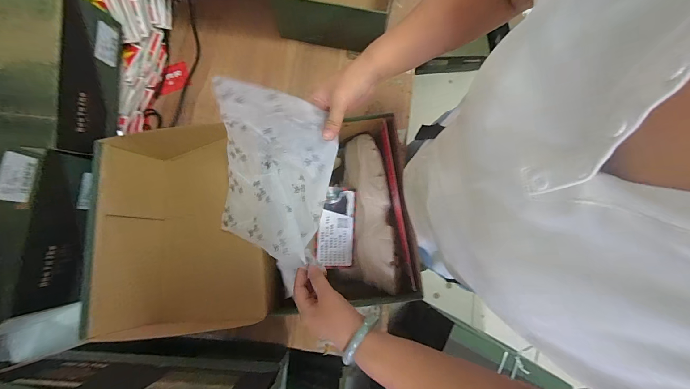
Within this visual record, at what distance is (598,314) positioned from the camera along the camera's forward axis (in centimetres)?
18.0

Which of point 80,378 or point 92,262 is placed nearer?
point 80,378

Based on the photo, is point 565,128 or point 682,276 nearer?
point 682,276

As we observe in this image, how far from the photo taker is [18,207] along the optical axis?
0.431m

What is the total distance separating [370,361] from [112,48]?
68.3 cm

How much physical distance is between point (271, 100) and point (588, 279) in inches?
14.80

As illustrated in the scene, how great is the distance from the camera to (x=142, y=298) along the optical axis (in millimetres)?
548

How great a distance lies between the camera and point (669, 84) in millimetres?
138

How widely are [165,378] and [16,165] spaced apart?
35.7 centimetres

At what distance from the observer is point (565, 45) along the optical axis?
0.641 feet

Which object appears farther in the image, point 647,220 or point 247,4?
point 247,4

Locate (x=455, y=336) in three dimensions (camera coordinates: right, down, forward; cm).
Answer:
(29.9, 38.6, 82.0)

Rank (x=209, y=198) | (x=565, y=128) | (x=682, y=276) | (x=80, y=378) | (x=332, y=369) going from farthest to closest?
1. (x=332, y=369)
2. (x=209, y=198)
3. (x=80, y=378)
4. (x=565, y=128)
5. (x=682, y=276)

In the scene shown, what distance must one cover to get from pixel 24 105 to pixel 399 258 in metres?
0.651

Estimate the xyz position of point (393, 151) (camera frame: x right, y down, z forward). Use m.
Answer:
(0.090, -0.080, 0.566)

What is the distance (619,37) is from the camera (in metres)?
0.172

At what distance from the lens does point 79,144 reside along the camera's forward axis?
1.694 ft

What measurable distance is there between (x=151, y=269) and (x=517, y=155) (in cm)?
63.2

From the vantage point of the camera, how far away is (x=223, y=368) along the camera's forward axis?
1.345 ft

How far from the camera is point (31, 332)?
546 mm

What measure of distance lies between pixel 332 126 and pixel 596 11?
0.296 m

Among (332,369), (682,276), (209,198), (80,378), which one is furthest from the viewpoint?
(332,369)

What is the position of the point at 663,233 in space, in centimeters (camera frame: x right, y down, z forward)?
(15.8, 2.0, 15.0)
